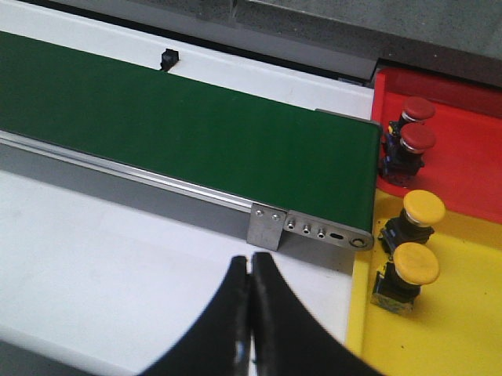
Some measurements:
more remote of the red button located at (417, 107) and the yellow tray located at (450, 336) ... red button
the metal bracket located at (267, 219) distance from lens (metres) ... 0.36
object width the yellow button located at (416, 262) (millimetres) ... 35
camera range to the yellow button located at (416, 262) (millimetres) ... 319
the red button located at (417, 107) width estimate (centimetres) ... 3
